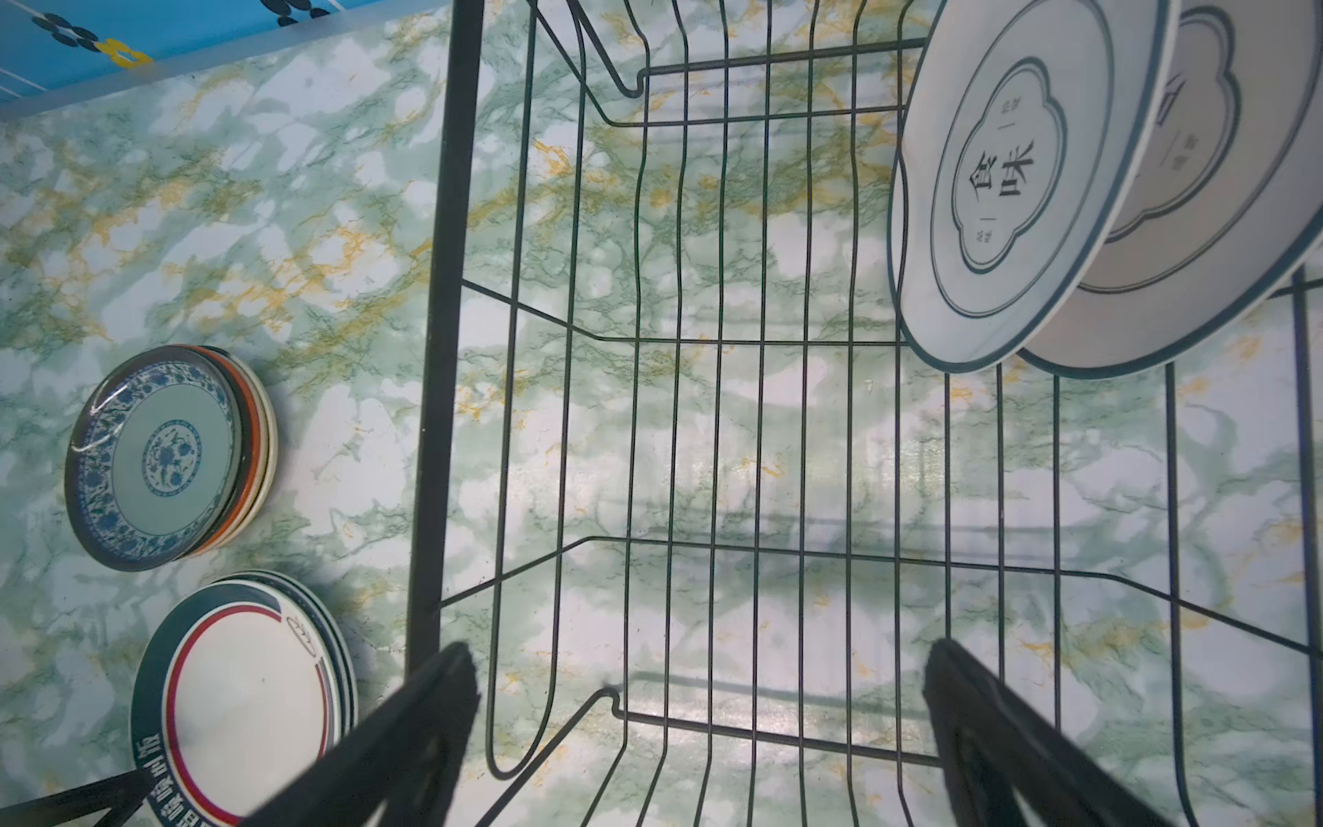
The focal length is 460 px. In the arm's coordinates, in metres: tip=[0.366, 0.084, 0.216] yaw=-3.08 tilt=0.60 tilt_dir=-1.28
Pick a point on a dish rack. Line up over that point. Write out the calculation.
Dish rack: at (796, 506)
Going straight down, the gripper lands at: (739, 532)
Gap right in the picture ~ 0.035 m
Gap up in the picture ~ 0.016 m
Picture right, in the arm's axes = (cos(yaw), sin(yaw)) = (cos(-3.08), sin(-3.08)) = (-0.998, -0.062)
Picture up, in the arm's axes = (-sin(yaw), cos(yaw)) = (0.062, -0.998)
Move = gap right * picture right + gap up * picture up = 0.035 * (-0.998, -0.062) + 0.016 * (0.062, -0.998) = (-0.034, -0.018) m
New position = tip + move = (0.366, 0.084) + (-0.034, -0.018) = (0.332, 0.066) m
Distance to move = sqrt((-0.034)**2 + (-0.018)**2) = 0.038 m
Lined up before moving (within 0.02 m)? 0.038 >= 0.02, so no
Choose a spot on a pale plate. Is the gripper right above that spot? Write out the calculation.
Pale plate: at (236, 708)
Going straight down, the gripper lands at: (739, 532)
Gap right in the picture ~ -0.371 m
Gap up in the picture ~ -0.128 m
Picture right, in the arm's axes = (cos(yaw), sin(yaw)) = (cos(-3.08), sin(-3.08)) = (-0.998, -0.062)
Picture up, in the arm's axes = (-sin(yaw), cos(yaw)) = (0.062, -0.998)
Move = gap right * picture right + gap up * picture up = -0.371 * (-0.998, -0.062) + (-0.128) * (0.062, -0.998) = (0.362, 0.151) m
New position = tip + move = (0.366, 0.084) + (0.362, 0.151) = (0.728, 0.235) m
Distance to move = sqrt(0.362**2 + 0.151**2) = 0.392 m
Lined up (within 0.02 m)? 0.392 >= 0.02, so no
